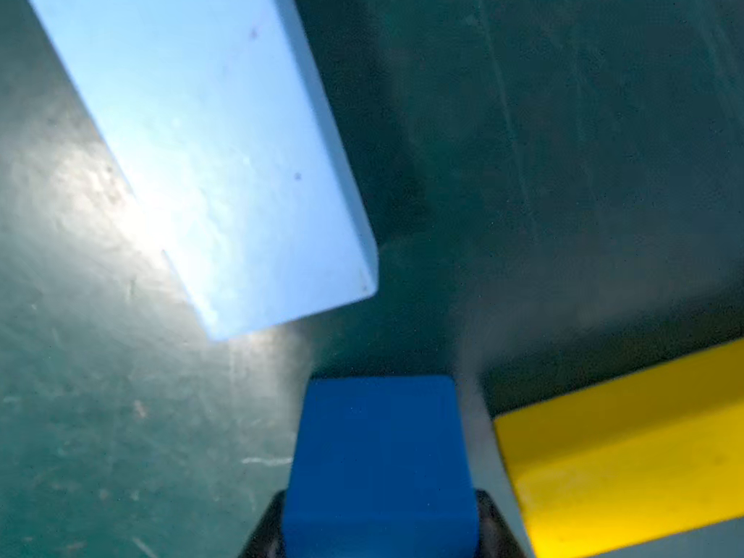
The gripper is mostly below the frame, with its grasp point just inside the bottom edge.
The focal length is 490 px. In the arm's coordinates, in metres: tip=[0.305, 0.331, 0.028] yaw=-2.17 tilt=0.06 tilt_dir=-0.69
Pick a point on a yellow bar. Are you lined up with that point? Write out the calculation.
Yellow bar: pixel (674, 441)
Spot straight below the gripper: (388, 545)
Offset right in the picture ≈ 0.050 m
Offset up in the picture ≈ 0.024 m
Picture right, in the arm's axes = (cos(yaw), sin(yaw)) = (cos(-2.17), sin(-2.17)) = (-0.564, -0.826)
Picture up, in the arm's axes = (-sin(yaw), cos(yaw)) = (0.826, -0.564)
Move = offset right × picture right + offset up × picture up = 0.050 × (-0.564, -0.826) + 0.024 × (0.826, -0.564) = (-0.008, -0.055) m
Goal = tip + move = (0.305, 0.331) + (-0.008, -0.055) = (0.297, 0.276) m
Distance to move = √((-0.008)² + (-0.055)²) = 0.056 m
Lined up (within 0.02 m)? 0.056 ≥ 0.02, so no
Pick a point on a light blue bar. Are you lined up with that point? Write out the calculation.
Light blue bar: pixel (184, 89)
Spot straight below the gripper: (388, 545)
Offset right in the picture ≈ -0.028 m
Offset up in the picture ≈ 0.079 m
Picture right, in the arm's axes = (cos(yaw), sin(yaw)) = (cos(-2.17), sin(-2.17)) = (-0.564, -0.826)
Picture up, in the arm's axes = (-sin(yaw), cos(yaw)) = (0.826, -0.564)
Move = offset right × picture right + offset up × picture up = -0.028 × (-0.564, -0.826) + 0.079 × (0.826, -0.564) = (0.081, -0.021) m
Goal = tip + move = (0.305, 0.331) + (0.081, -0.021) = (0.386, 0.310) m
Distance to move = √(0.081² + (-0.021)²) = 0.084 m
Lined up (within 0.02 m)? 0.084 ≥ 0.02, so no
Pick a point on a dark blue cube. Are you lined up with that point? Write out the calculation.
Dark blue cube: pixel (380, 456)
Spot straight below the gripper: (388, 545)
Offset right in the picture ≈ -0.003 m
Offset up in the picture ≈ 0.024 m
Picture right, in the arm's axes = (cos(yaw), sin(yaw)) = (cos(-2.17), sin(-2.17)) = (-0.564, -0.826)
Picture up, in the arm's axes = (-sin(yaw), cos(yaw)) = (0.826, -0.564)
Move = offset right × picture right + offset up × picture up = -0.003 × (-0.564, -0.826) + 0.024 × (0.826, -0.564) = (0.022, -0.011) m
Goal = tip + move = (0.305, 0.331) + (0.022, -0.011) = (0.327, 0.320) m
Distance to move = √(0.022² + (-0.011)²) = 0.025 m
Lined up (within 0.02 m)? 0.025 ≥ 0.02, so no
